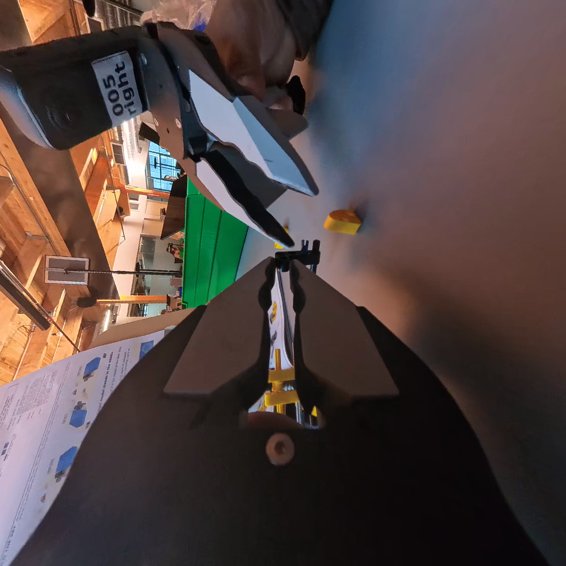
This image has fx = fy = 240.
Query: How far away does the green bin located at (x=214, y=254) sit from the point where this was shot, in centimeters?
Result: 43.0
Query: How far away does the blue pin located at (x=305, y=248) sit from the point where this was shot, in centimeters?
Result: 15.5
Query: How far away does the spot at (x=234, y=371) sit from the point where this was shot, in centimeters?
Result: 7.0
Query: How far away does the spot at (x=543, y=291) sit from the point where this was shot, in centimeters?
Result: 7.2
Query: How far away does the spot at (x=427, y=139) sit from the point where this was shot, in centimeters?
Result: 10.8
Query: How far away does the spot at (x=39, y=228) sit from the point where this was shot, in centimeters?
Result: 424.7
